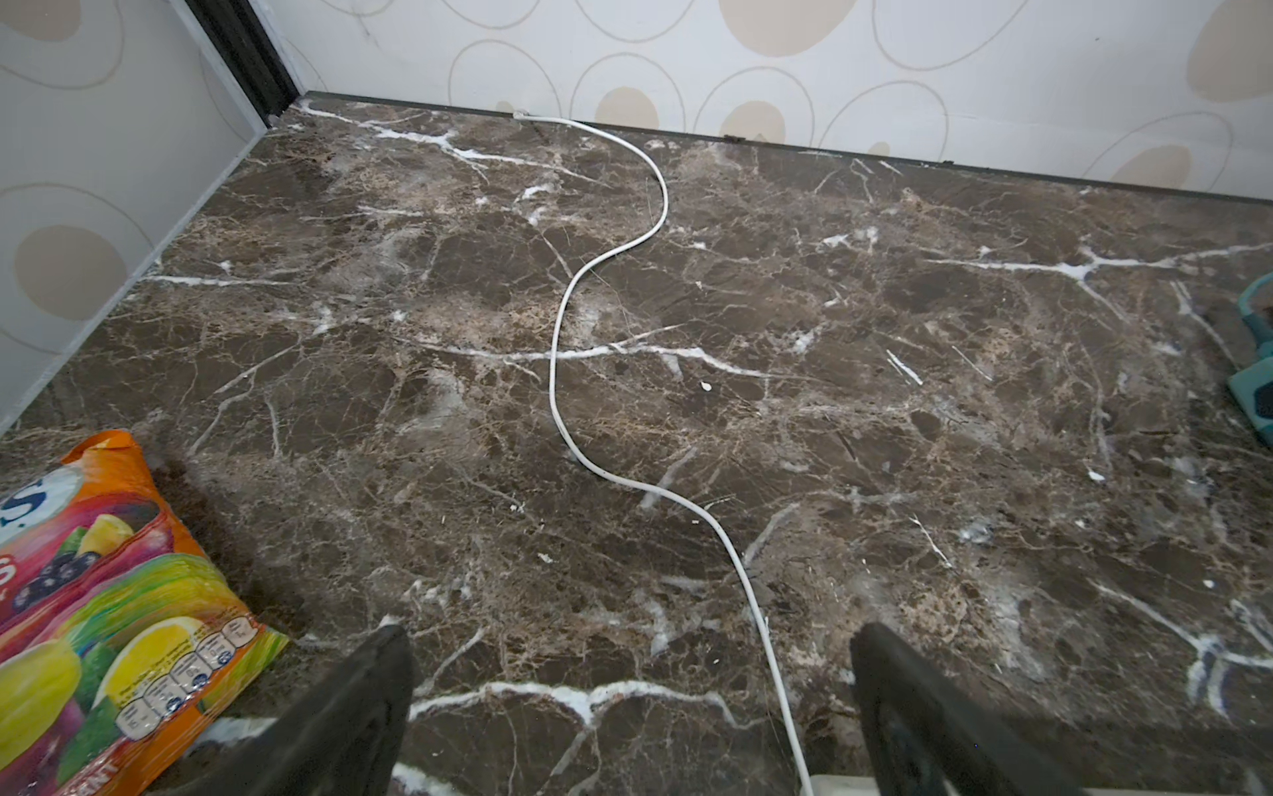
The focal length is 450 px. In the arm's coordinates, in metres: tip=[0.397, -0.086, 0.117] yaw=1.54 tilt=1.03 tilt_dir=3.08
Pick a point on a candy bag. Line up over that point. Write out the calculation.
Candy bag: pixel (134, 645)
Spot straight below the gripper: (614, 676)
Gap right in the image ≈ -0.173 m
Gap up in the image ≈ 0.010 m
Image right, in the arm's axes = (cos(yaw), sin(yaw)) = (cos(1.54), sin(1.54)) = (0.031, 1.000)
Image up, in the arm's axes = (-sin(yaw), cos(yaw)) = (-1.000, 0.031)
Move = gap right * image right + gap up * image up = -0.173 * (0.031, 1.000) + 0.010 * (-1.000, 0.031) = (-0.015, -0.173) m
Goal = tip + move = (0.397, -0.086) + (-0.015, -0.173) = (0.382, -0.259) m
Distance to move = sqrt((-0.015)^2 + (-0.173)^2) = 0.174 m
Lined up before the move (within 0.02 m)? 0.174 >= 0.02, so no
